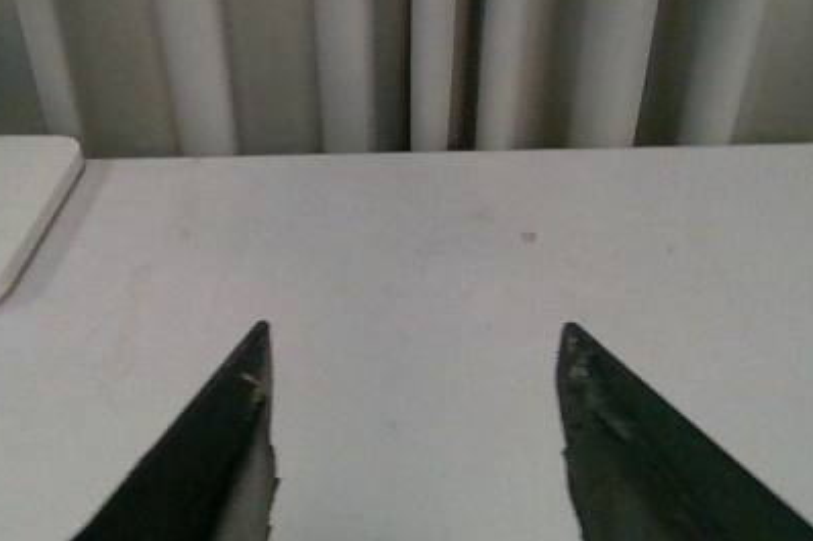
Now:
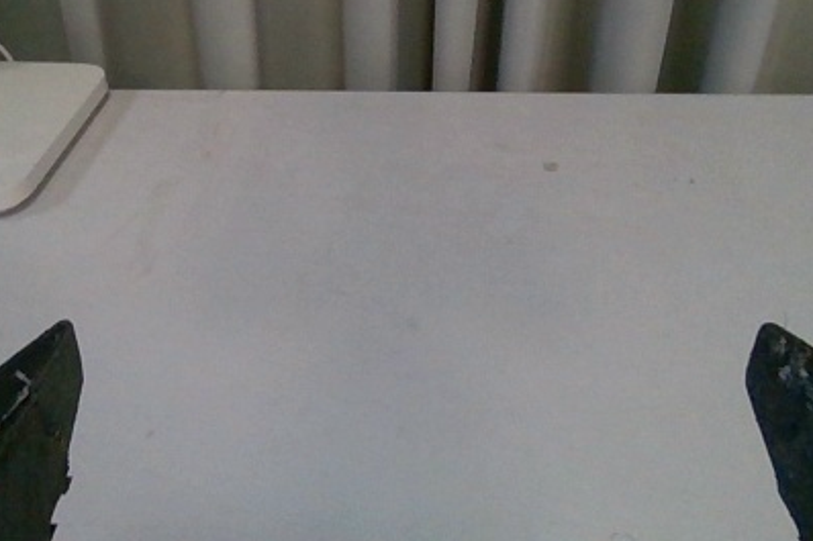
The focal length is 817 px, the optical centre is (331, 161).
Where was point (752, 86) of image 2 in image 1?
[730, 135]
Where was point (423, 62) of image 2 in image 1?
[401, 119]
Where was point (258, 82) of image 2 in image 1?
[236, 147]
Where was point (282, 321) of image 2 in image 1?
hidden
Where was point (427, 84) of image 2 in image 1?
[406, 143]
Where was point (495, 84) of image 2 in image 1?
[473, 141]
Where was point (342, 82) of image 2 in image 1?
[320, 144]
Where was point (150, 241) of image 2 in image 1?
[129, 338]
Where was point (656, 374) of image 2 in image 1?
hidden
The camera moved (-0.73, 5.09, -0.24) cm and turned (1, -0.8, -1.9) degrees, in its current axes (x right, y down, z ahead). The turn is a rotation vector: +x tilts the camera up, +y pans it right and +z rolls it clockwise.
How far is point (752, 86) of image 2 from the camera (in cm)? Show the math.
Match in image 1: (730, 135)
Lens distortion: small
Corrected for the turn = (730, 135) rotated by (-1, 0.8, 1.9) degrees = (745, 163)
Parallax in y = 163 - 86 = 77 px
Pixels from centre = 163 - 161 = 2 px
Depth = (focal length * move down - pixels from centre * move ahead) / parallax = (817 * 5.09 - 2 * (-0.24)) / 77 = (4158.53 - (-0.48)) / 77 = 4159.01 / 77 = 54.0 cm
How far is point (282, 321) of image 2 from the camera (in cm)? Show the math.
Match in image 1: hidden, so can't triangulate
Depth: about 34.8 cm
